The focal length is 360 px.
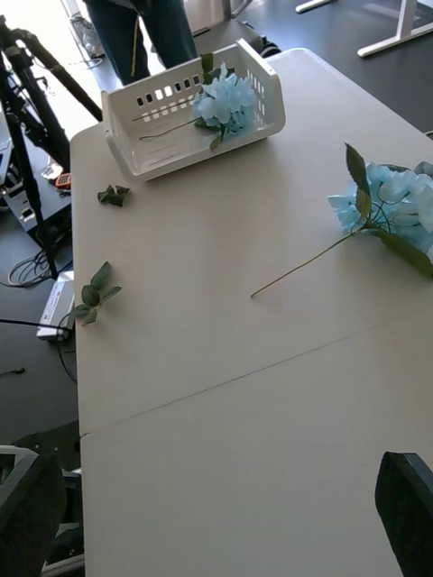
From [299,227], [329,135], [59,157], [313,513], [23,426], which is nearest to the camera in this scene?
[313,513]

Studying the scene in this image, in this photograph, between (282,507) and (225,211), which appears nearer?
(282,507)

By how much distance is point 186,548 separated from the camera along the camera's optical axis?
0.382 meters

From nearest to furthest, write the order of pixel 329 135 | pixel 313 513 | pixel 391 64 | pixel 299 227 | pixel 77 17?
pixel 313 513
pixel 299 227
pixel 329 135
pixel 391 64
pixel 77 17

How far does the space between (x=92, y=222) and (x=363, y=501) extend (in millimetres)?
674

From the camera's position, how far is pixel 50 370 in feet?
4.647

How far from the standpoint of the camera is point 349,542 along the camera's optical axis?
1.159 ft

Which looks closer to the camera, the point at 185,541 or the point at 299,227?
the point at 185,541

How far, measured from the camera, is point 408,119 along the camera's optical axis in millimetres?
1786

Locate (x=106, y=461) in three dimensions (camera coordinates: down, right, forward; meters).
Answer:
(0.222, -0.136, 0.455)

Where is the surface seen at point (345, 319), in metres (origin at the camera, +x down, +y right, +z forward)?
(0.042, 0.187, 0.493)

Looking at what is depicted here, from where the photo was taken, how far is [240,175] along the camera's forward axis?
0.730m

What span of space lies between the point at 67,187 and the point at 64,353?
95.1 cm

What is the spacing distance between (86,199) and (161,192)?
18.5cm

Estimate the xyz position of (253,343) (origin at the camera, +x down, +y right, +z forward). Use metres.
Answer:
(0.076, 0.060, 0.505)

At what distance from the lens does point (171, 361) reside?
51.8 centimetres

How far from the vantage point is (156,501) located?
41.5 centimetres

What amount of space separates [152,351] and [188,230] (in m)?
0.249

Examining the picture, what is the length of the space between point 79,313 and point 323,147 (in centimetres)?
57.2

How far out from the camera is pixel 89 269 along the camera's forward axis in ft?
2.199

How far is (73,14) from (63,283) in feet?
9.542

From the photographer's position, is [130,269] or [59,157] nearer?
[130,269]

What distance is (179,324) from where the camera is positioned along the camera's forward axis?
1.813 ft
